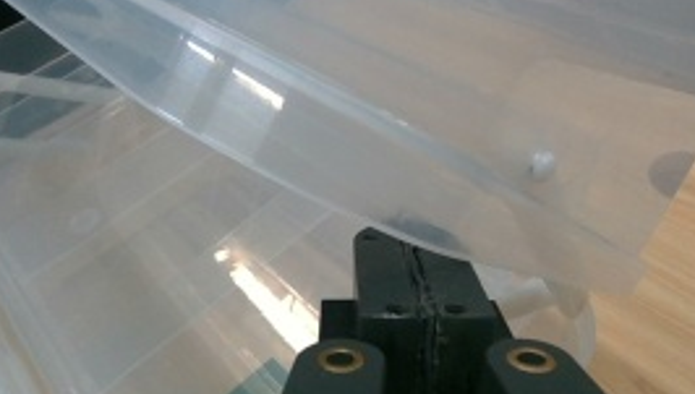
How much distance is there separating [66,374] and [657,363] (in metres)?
0.284

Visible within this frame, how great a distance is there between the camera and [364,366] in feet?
0.233

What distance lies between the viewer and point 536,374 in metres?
0.069

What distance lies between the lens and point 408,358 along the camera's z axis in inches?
3.19

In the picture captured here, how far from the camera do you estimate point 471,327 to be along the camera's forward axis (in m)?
0.081

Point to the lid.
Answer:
(390, 76)

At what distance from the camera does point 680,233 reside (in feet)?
1.118

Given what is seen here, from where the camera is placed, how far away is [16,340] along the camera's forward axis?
25.1 cm

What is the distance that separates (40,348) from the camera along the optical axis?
242 mm

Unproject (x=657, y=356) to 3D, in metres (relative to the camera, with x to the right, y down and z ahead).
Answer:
(0.162, 0.083, 0.289)

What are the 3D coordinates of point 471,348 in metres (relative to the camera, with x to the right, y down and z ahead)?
(0.018, 0.022, 0.081)

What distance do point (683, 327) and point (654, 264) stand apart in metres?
0.044

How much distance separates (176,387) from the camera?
243 mm
